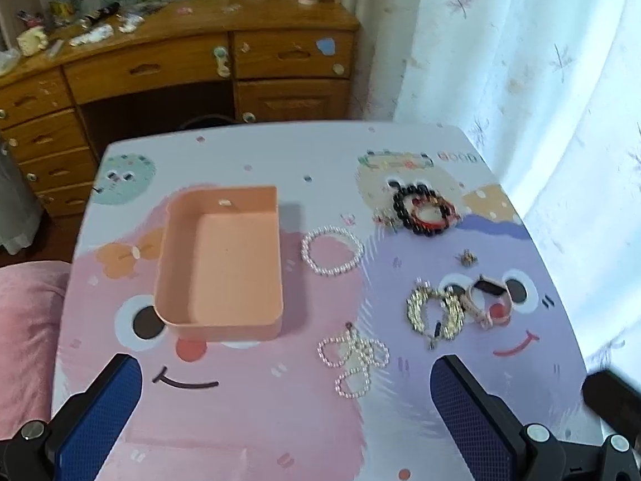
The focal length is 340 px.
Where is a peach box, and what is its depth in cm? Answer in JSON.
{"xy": [220, 288], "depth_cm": 37.9}
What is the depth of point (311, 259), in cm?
40.1
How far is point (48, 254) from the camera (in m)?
1.176
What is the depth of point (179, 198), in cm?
39.6
